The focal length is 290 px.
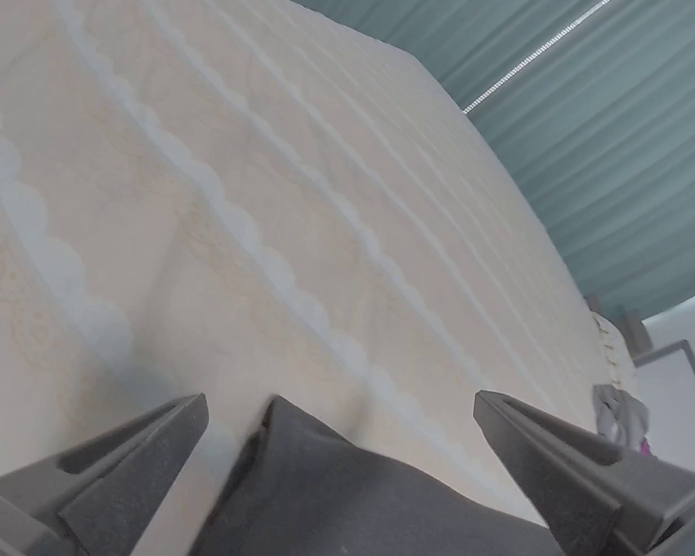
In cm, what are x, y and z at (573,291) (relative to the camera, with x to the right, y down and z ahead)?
(86.6, 6.4, 95.5)

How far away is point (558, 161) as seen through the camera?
1208mm

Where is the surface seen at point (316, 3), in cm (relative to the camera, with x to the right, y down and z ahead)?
(-17.8, -161.5, 129.1)

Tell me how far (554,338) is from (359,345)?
49.2 cm

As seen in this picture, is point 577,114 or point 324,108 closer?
point 324,108

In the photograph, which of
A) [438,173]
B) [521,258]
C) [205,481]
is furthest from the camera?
[521,258]

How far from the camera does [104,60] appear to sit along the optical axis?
4.54 inches

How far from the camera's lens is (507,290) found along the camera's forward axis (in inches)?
14.74

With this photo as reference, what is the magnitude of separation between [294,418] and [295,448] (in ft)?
0.042

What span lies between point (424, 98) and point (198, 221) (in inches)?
27.37

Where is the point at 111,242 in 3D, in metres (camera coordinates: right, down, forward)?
(-0.094, -0.013, 0.095)

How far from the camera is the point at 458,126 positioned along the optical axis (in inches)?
29.81

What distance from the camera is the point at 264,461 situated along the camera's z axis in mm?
100

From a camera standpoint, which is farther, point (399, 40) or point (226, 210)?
point (399, 40)

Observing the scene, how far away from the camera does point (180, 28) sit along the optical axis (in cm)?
17.0

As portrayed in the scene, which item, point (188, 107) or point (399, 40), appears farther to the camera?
point (399, 40)

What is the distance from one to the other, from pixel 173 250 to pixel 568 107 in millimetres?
1665

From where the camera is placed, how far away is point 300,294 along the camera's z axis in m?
0.151

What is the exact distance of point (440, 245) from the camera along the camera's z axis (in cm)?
28.7

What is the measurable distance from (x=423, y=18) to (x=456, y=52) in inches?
9.92

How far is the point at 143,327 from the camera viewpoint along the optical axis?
0.094 m

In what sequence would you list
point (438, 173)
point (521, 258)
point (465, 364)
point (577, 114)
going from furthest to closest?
point (577, 114), point (521, 258), point (438, 173), point (465, 364)

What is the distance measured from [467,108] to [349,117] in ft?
4.412
